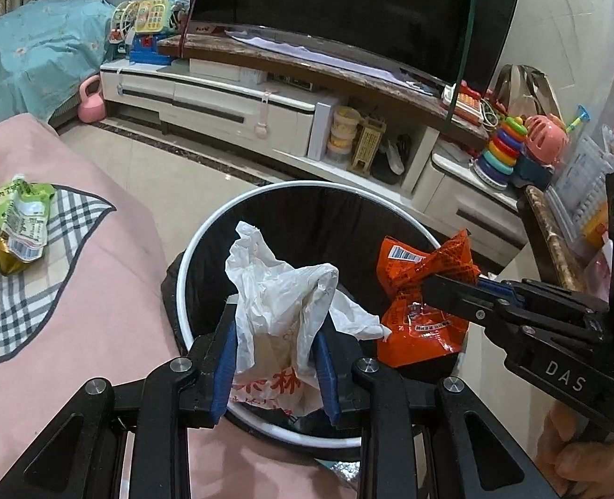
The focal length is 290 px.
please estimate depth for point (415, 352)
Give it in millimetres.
142

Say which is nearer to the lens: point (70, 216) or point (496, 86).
point (70, 216)

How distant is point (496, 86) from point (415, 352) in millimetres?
1146

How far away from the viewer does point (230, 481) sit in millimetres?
112

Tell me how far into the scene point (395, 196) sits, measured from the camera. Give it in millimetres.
969

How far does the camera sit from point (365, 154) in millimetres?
958

